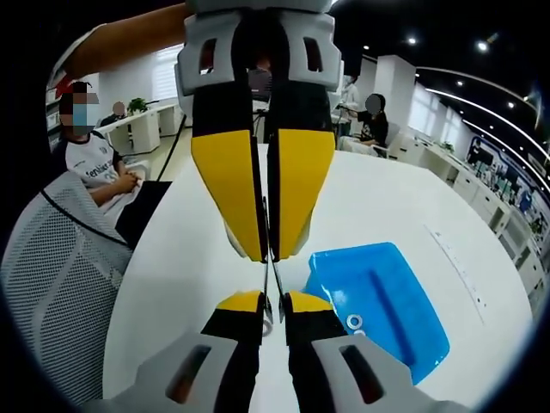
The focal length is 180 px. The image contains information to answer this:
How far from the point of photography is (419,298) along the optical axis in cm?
13.7

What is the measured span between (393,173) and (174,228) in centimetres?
68.6

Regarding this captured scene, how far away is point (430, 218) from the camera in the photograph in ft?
1.15

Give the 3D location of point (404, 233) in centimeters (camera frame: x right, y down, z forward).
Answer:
(25.3, 4.7, 29.5)

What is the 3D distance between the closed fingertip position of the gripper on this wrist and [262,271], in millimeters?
92

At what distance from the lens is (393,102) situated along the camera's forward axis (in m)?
2.95

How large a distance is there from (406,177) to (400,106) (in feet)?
13.59

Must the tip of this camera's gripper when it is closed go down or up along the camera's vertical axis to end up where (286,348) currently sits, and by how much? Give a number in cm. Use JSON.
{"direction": "down", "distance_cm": 7.2}

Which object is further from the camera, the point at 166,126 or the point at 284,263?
the point at 166,126

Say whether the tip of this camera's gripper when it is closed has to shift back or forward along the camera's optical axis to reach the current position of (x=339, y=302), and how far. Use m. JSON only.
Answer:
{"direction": "forward", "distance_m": 0.057}

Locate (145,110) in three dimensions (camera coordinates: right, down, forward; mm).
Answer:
(-2771, -2101, 2658)

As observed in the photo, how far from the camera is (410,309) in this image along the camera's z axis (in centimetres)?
14.5

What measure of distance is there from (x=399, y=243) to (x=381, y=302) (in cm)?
13.9

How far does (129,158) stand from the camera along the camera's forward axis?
2.38 metres

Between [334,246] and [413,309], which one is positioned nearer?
[413,309]

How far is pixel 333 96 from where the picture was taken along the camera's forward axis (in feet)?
0.20

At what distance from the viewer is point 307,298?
0.09 meters

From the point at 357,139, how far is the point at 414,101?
3252mm

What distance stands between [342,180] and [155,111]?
3.57 metres

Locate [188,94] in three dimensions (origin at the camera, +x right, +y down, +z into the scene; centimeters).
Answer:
(-3.4, -4.4, 5.3)

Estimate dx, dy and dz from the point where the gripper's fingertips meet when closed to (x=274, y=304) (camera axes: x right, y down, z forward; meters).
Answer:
(-0.007, 0.041, 0.055)

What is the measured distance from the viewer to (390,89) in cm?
270.0

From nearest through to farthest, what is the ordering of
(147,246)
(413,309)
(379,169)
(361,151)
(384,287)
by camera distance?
1. (413,309)
2. (384,287)
3. (147,246)
4. (379,169)
5. (361,151)

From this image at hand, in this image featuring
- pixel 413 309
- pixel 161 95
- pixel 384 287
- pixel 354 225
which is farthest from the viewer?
pixel 161 95

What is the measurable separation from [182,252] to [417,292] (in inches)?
11.75

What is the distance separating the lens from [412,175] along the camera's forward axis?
59.8cm

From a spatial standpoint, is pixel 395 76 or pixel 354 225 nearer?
pixel 354 225
